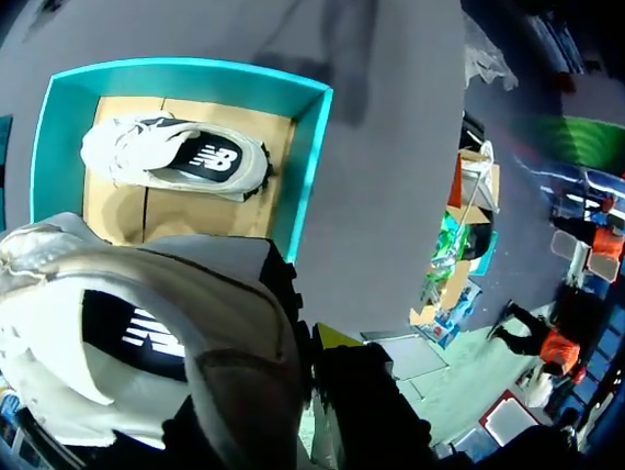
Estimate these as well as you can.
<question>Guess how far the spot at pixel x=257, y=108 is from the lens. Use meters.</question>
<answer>0.285 m</answer>
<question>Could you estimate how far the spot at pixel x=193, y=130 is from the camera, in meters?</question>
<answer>0.209 m</answer>
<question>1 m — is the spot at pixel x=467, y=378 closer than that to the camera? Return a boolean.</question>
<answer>false</answer>
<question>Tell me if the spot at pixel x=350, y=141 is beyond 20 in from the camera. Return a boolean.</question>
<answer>false</answer>
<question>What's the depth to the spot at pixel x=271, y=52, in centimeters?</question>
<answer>27.7 cm</answer>
